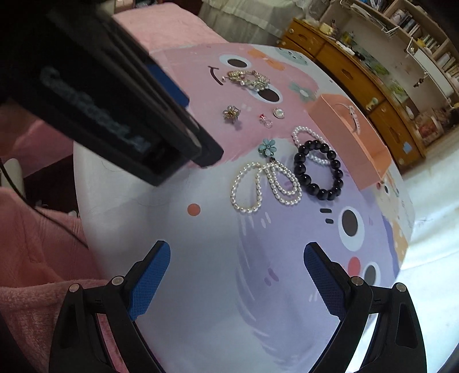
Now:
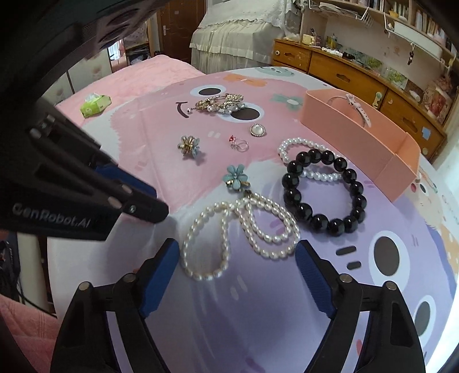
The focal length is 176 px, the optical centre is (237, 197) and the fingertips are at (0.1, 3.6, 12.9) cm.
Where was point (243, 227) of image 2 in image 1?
[269, 181]
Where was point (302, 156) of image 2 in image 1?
[309, 143]
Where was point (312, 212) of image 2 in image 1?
[311, 181]
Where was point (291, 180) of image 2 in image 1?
[300, 158]
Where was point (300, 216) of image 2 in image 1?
[302, 181]
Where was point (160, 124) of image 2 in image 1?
[198, 85]
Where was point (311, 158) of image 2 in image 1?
[315, 146]
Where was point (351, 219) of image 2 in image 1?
[332, 192]
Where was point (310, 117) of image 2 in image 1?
[317, 113]
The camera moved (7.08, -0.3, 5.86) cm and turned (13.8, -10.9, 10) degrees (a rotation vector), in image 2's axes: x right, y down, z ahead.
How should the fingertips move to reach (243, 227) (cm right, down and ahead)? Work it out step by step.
Match in image 1: (269, 181)
Lens distortion: small
Without the rotation = (269, 181) rotated by (-13.8, 10.9, -10) degrees = (306, 215)
Disparity in x = 306 - 243 = 63 px
Pixels from centre = 306 - 237 = 69 px
Depth = (focal length * move right - pixels from centre * move ahead) / disparity = (176 * 7.08 - 69 * 5.86) / 63 = (1246.08 - 404.34) / 63 = 841.74 / 63 = 13.4 cm
Right of the camera = (x - centre x) * depth / focal length = (243 - 237) * 13.4 / 176 = 0.5 cm
Down from the camera = (y - centre y) * depth / focal length = (227 - 197) * 13.4 / 176 = 2.3 cm
Offset = (right, down, depth) - fingertips = (0.5, 2.3, 13.4) - (0.1, 3.6, 12.9) = (0.4, -1.3, 0.5) cm
Would the fingertips close on that exact spot? maybe
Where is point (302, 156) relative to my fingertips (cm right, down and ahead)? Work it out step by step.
Match in image 1: (309, 143)
Lens distortion: too large to triangulate
Depth: about 15.6 cm
Right of the camera: about 6.2 cm
Down from the camera: about -3.9 cm
Offset = (right, down, depth) - fingertips = (6.2, -3.9, 15.6) - (0.1, 3.6, 12.9) = (6.1, -7.5, 2.7) cm
Would the fingertips close on that exact spot? no
